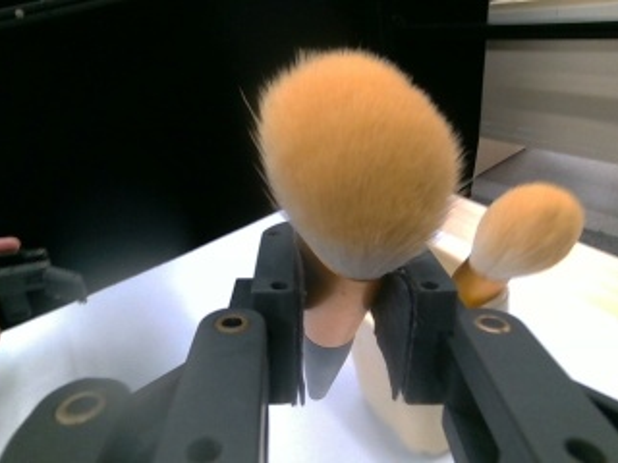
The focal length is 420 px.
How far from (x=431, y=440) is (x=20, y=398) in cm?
37.9

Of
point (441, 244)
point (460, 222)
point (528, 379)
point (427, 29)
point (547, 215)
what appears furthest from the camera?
point (427, 29)

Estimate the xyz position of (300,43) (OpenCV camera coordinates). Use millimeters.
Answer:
(-25, -526, 1167)

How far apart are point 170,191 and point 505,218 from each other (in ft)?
3.453

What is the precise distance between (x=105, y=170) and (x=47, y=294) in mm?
790

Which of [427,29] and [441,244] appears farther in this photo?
[427,29]

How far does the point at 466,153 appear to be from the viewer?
4.521ft

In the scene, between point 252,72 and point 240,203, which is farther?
point 240,203

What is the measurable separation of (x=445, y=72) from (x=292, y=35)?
1.473ft

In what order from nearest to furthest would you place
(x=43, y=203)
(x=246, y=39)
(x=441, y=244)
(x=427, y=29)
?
(x=441, y=244) < (x=43, y=203) < (x=246, y=39) < (x=427, y=29)

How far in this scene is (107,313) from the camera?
48.4 centimetres

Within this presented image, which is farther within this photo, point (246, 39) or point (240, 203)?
point (240, 203)

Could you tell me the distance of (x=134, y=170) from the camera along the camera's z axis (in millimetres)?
1078

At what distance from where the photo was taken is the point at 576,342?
1.065 feet

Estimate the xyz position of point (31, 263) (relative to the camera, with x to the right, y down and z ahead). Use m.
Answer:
(-0.236, 0.027, 0.349)

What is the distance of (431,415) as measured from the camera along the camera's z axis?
0.805 ft

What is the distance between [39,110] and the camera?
0.944 m

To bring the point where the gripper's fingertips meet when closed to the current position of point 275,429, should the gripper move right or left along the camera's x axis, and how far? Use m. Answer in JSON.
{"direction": "left", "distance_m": 0.032}

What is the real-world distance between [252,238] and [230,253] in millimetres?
37

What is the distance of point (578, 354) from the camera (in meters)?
0.316

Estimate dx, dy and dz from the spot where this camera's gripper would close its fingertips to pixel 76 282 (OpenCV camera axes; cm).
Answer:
(-19.5, 3.5, 22.2)

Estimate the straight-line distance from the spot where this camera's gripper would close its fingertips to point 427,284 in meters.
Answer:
0.038

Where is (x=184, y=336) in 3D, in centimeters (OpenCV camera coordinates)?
(-12.6, 10.7, 42.2)

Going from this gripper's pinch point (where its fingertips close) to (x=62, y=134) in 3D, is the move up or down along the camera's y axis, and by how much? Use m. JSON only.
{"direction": "up", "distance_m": 0.239}

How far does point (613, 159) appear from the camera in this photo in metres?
1.299

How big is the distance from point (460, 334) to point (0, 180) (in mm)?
1165

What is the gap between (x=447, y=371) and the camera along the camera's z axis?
77 millimetres
